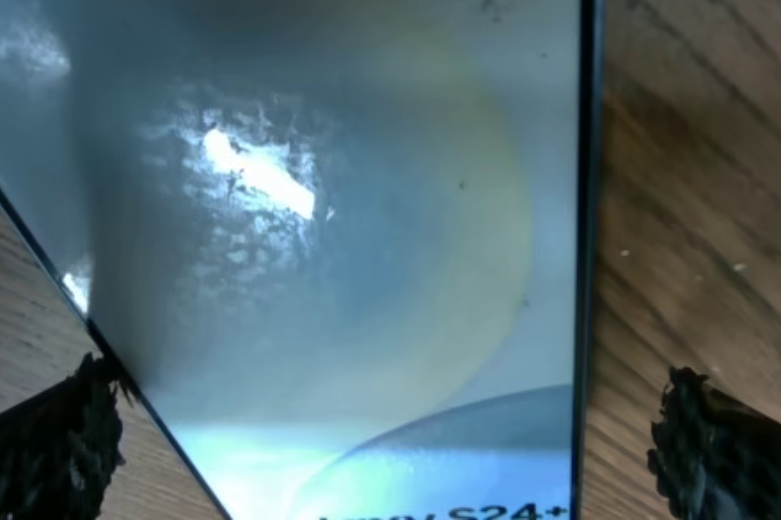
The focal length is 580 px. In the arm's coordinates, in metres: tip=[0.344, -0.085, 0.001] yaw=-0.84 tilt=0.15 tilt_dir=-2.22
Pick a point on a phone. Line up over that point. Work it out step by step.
Phone: at (254, 78)
Going straight down, the gripper lands at: (389, 363)
Error right in the picture ≈ -0.017 m
Error up in the picture ≈ 0.053 m
Picture right, in the arm's axes = (cos(yaw), sin(yaw)) = (cos(-0.84), sin(-0.84)) = (0.667, -0.745)
Picture up, in the arm's axes = (-sin(yaw), cos(yaw)) = (0.745, 0.667)
Move = error right * picture right + error up * picture up = -0.017 * (0.667, -0.745) + 0.053 * (0.745, 0.667) = (0.028, 0.048) m
New position = tip + move = (0.344, -0.085) + (0.028, 0.048) = (0.372, -0.037) m
Length of the move = sqrt(0.028^2 + 0.048^2) = 0.056 m
Lined up already (within 0.02 m)? 0.056 >= 0.02, so no
